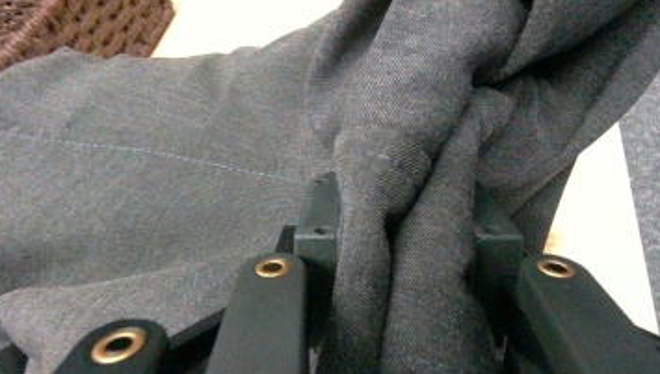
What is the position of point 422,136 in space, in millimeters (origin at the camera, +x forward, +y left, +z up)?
(80, -19, 10)

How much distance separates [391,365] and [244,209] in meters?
0.085

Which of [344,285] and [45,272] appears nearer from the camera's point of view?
[344,285]

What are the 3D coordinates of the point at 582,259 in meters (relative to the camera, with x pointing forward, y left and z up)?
(0.136, -0.089, -0.025)

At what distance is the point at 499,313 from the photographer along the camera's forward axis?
7.6cm

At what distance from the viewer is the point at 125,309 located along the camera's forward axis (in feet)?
0.401

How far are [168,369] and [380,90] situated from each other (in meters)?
0.063

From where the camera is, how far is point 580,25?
0.087 m

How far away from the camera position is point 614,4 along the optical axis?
86mm

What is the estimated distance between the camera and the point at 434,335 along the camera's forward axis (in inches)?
2.62

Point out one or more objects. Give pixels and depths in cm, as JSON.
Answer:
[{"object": "garment", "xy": [422, 244], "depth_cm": 7.5}, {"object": "basket", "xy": [60, 12], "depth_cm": 27.5}]

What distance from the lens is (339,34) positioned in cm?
12.0

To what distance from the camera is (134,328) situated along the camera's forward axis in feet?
0.206

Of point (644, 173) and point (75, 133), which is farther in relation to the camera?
point (644, 173)

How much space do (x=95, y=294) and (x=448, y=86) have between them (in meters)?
0.123

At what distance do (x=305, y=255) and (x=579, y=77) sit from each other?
0.081m

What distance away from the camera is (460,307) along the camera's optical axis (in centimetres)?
6.9

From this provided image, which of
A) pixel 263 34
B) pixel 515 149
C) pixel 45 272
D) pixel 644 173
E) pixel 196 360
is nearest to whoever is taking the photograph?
pixel 196 360
